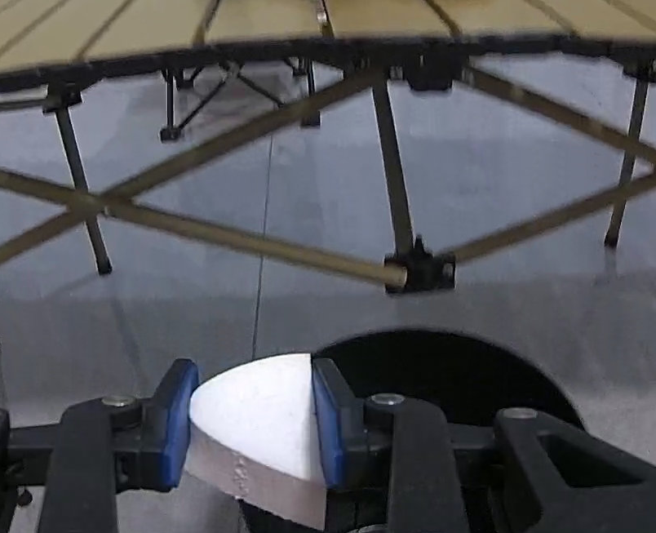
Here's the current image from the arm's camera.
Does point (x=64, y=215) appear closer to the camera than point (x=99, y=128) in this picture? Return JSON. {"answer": true}
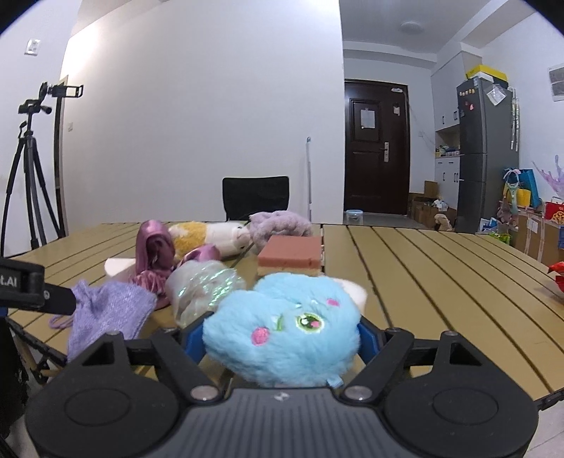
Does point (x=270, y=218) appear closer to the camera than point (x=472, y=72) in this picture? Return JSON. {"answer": true}
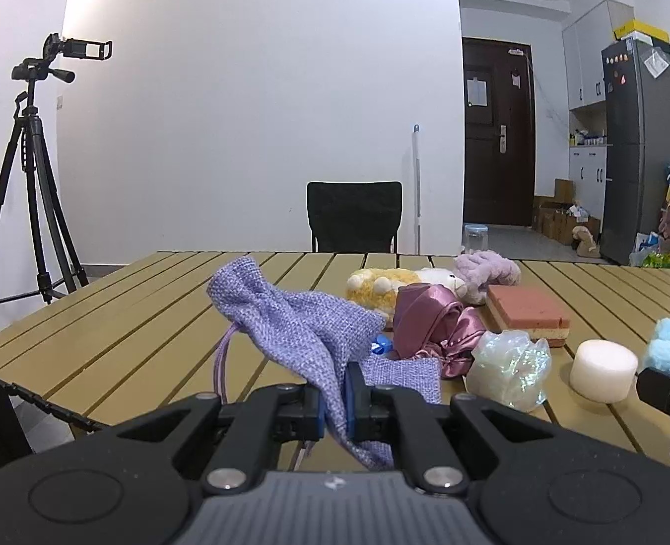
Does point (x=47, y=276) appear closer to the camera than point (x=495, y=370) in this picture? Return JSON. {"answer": false}
